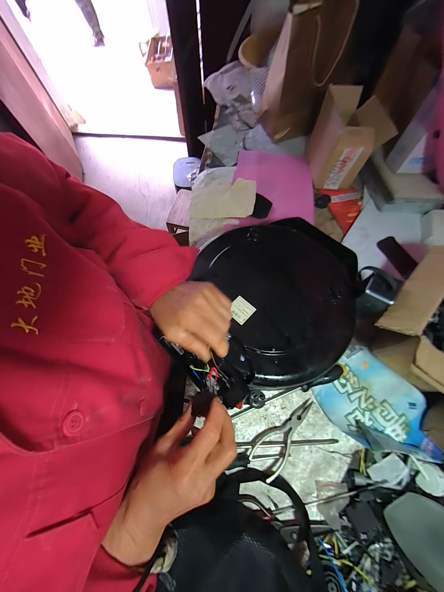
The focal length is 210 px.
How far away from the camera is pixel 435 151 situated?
47.6 cm

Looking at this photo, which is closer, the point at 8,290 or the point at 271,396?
the point at 8,290

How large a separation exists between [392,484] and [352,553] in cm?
11.8

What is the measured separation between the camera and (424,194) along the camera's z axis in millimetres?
501

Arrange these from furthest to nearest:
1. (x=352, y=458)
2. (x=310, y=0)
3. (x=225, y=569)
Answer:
(x=310, y=0) > (x=352, y=458) > (x=225, y=569)

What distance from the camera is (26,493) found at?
0.434ft

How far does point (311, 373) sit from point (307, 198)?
48.1 centimetres

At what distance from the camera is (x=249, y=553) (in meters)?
0.275

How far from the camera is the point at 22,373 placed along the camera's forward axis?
5.60 inches

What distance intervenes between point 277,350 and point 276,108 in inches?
31.48

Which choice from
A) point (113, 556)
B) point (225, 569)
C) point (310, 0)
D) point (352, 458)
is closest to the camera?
point (113, 556)

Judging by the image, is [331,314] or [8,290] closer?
[8,290]

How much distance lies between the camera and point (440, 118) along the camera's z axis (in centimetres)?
41.8

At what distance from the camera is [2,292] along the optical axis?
148 millimetres

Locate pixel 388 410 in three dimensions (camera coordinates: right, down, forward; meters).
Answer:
(0.304, 0.209, 0.379)

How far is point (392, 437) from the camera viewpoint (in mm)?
361

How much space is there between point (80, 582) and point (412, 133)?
0.845m

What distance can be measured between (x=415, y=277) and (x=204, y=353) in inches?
16.01

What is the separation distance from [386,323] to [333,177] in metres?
0.445

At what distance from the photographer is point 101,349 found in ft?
0.658

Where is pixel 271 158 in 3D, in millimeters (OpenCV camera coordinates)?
(158, -440, 663)

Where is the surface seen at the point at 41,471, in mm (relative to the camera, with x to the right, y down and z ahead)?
(-123, 120, 142)

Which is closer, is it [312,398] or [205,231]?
[312,398]
